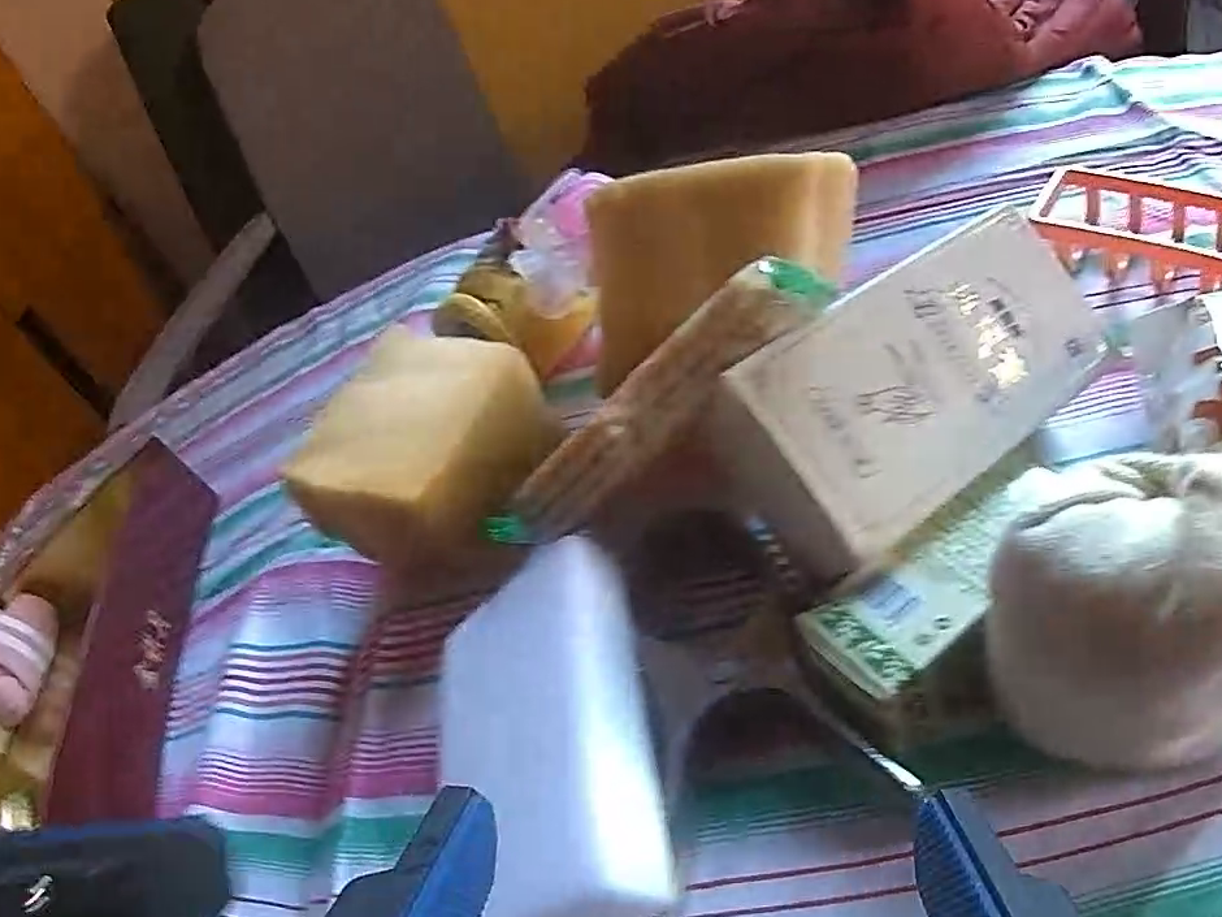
Q1. Would the pink sock roll need a longer hook than the rolled cream sock @ 1147,614 to pull it in to the camera?
A1. yes

Q2. Which piece, left or right, would the rolled cream sock @ 1147,614 land in if the picture were sliced top to bottom at a point between the rolled cream sock @ 1147,614 and the green packet @ 889,640?
A2. right

Q3. Consider two statements: the green packet @ 889,640 is to the right of the pink sock roll, and the green packet @ 889,640 is to the left of the pink sock roll. Which statement fails, the first claim or the second claim?
A3. the second claim

Q4. Is a right pan the correct fix for the pink sock roll being off-centre?
A4. no

Q5. In a Cartesian frame with y pointing up over the image, would subtracting the y of the cracker pack from the y of the white block @ 564,756 give a positive or negative number?
A5. negative

Q6. From the camera's angle, does the cracker pack head right if it's pushed away from the rolled cream sock @ 1147,614?
A6. no

